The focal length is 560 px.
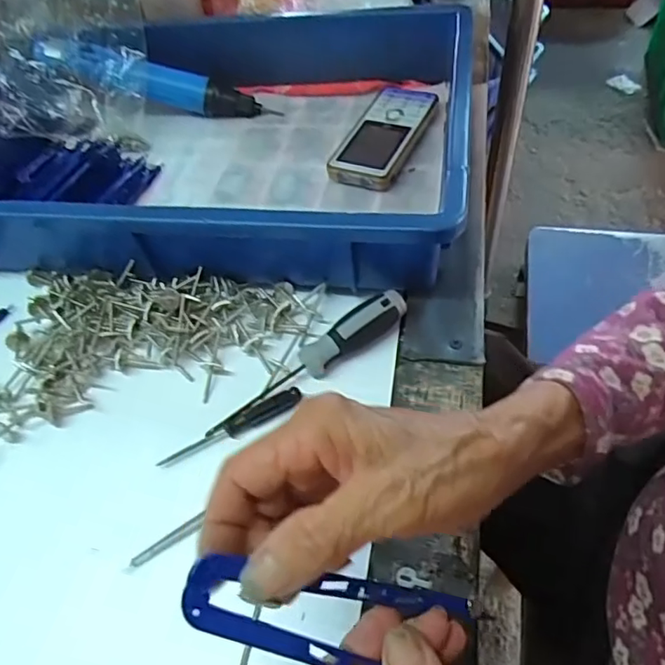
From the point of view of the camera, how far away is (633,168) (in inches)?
61.27

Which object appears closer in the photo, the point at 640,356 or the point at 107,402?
the point at 640,356

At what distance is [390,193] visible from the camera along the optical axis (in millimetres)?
453

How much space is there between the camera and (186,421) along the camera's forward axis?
1.166 ft

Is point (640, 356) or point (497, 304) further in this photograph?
point (497, 304)

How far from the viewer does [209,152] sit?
52.2cm

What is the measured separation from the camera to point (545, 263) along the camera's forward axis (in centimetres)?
114.4

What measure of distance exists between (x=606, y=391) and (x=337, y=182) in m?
0.29

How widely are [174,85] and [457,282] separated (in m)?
0.35

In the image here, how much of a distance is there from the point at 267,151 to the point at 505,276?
92.9cm

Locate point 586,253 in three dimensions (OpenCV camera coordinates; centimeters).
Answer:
(52.6, -16.4, 116.0)

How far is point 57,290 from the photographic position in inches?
16.44

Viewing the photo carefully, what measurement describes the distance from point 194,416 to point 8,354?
0.496 feet

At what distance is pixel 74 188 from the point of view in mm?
481

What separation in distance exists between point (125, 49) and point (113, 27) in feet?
0.07

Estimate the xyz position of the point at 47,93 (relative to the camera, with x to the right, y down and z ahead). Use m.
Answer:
(-0.268, -0.225, 0.526)

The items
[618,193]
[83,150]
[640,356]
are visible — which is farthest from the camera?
[618,193]

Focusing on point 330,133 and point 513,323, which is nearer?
point 330,133

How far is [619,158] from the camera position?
1.59 m

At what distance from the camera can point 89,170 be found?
0.49 metres

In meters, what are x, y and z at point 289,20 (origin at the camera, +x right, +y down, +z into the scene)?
(-0.041, -0.295, 0.530)

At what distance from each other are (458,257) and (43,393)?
29.7 centimetres

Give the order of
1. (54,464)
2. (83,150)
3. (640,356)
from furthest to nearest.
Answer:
(83,150)
(54,464)
(640,356)
